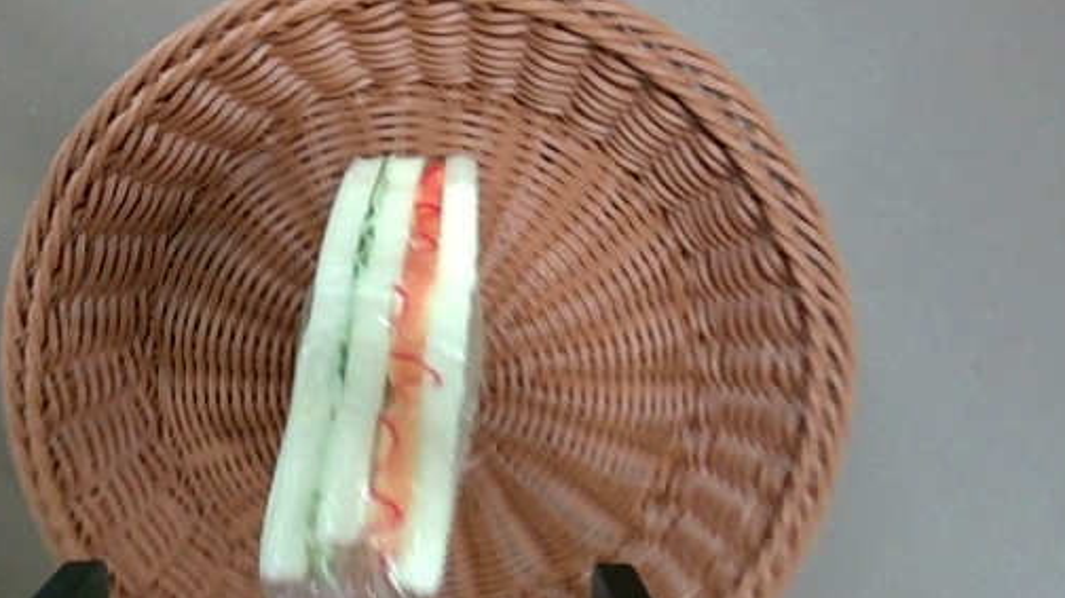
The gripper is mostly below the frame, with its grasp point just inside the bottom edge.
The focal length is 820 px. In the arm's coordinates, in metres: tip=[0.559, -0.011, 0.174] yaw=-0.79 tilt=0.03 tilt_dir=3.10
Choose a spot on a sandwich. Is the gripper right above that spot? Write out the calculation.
Sandwich: pixel (377, 377)
Going straight down, the gripper lands at: (377, 459)
Offset right in the image ≈ -0.001 m
Offset up in the image ≈ 0.019 m
Image right, in the arm's axes = (cos(yaw), sin(yaw)) = (cos(-0.79), sin(-0.79)) = (0.704, -0.710)
Image up, in the arm's axes = (-sin(yaw), cos(yaw)) = (0.710, 0.704)
Move = offset right * image right + offset up * image up = -0.001 * (0.704, -0.710) + 0.019 * (0.710, 0.704) = (0.013, 0.014) m
Target = tip + move = (0.559, -0.011) + (0.013, 0.014) = (0.572, 0.003) m
Length of the move = sqrt(0.013^2 + 0.014^2) = 0.019 m
Lined up (within 0.02 m)? 0.019 < 0.02, so yes
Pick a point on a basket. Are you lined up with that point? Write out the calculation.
Basket: pixel (664, 326)
Going straight down, the gripper lands at: (377, 459)
Offset right in the image ≈ 0.105 m
Offset up in the image ≈ 0.017 m
Image right, in the arm's axes = (cos(yaw), sin(yaw)) = (cos(-0.79), sin(-0.79)) = (0.704, -0.710)
Image up, in the arm's axes = (-sin(yaw), cos(yaw)) = (0.710, 0.704)
Move = offset right * image right + offset up * image up = 0.105 * (0.704, -0.710) + 0.017 * (0.710, 0.704) = (0.086, -0.063) m
Target = tip + move = (0.559, -0.011) + (0.086, -0.063) = (0.645, -0.074) m
Length of the move = sqrt(0.086^2 + (-0.063)^2) = 0.107 m
Lined up (within 0.02 m)? 0.107 >= 0.02, so no
